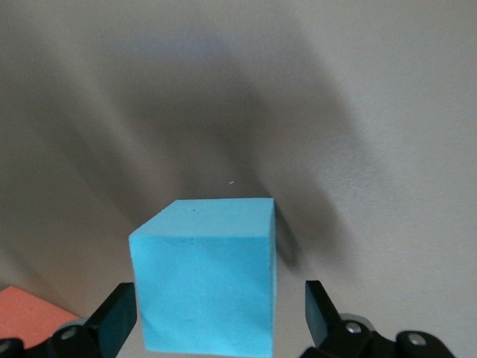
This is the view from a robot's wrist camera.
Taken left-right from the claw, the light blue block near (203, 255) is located 4 millimetres to the left.
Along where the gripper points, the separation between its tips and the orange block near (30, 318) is 31 millimetres.
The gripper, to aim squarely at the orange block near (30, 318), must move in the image down.
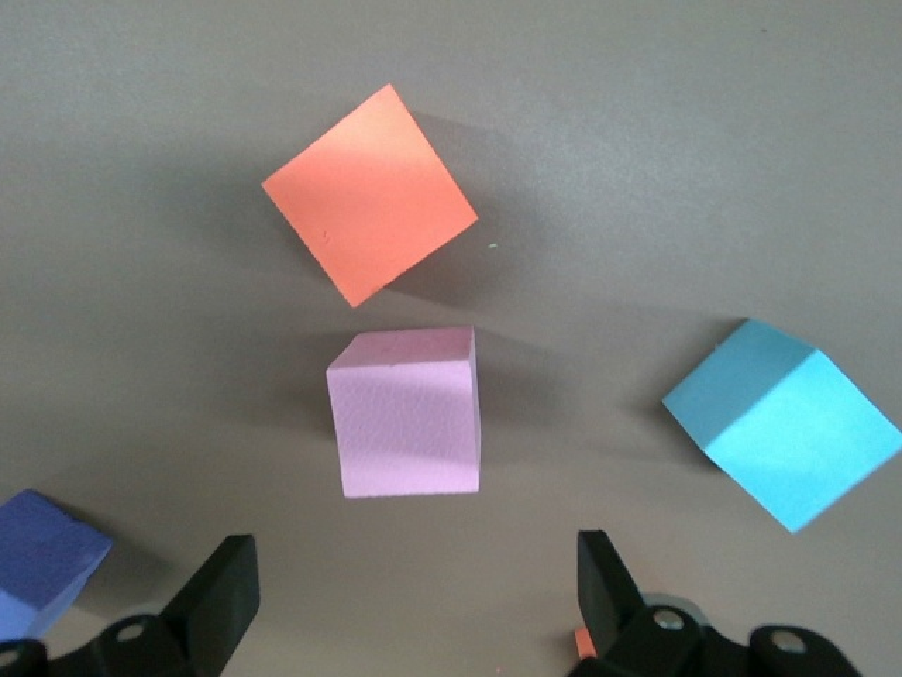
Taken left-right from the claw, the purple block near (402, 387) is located 10 millimetres to the left.
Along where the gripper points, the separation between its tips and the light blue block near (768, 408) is 58 millimetres.
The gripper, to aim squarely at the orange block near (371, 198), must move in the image up.
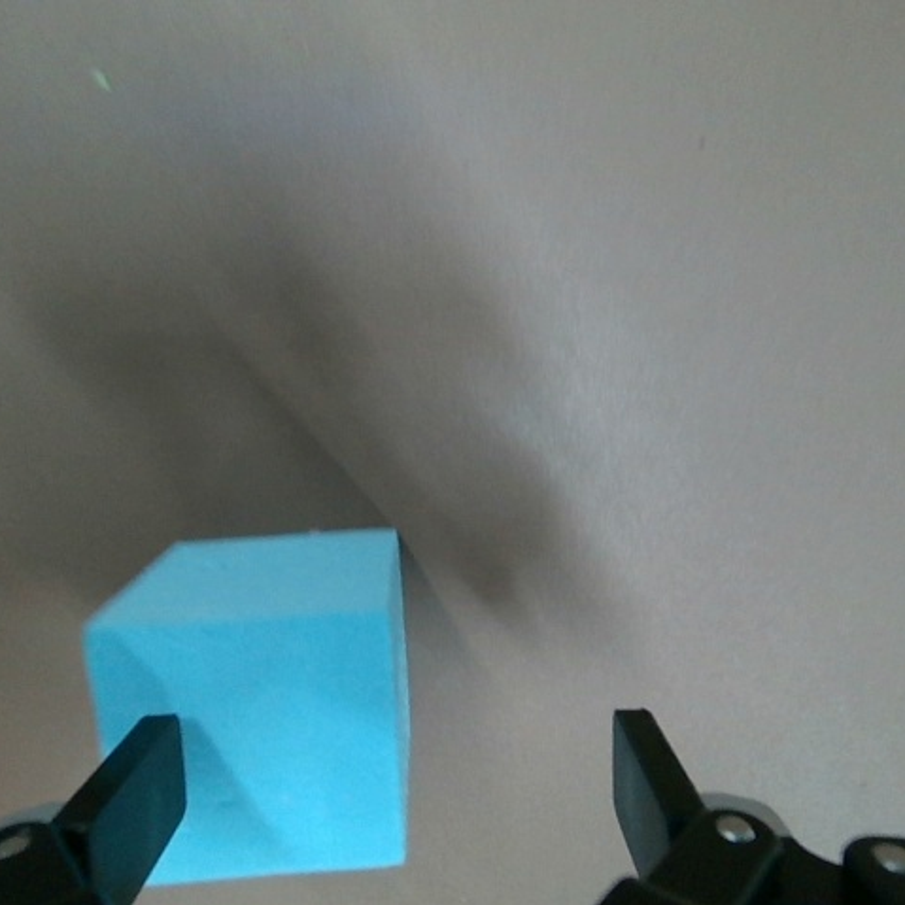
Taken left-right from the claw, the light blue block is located 24 millimetres to the left.
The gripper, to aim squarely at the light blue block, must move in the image up.
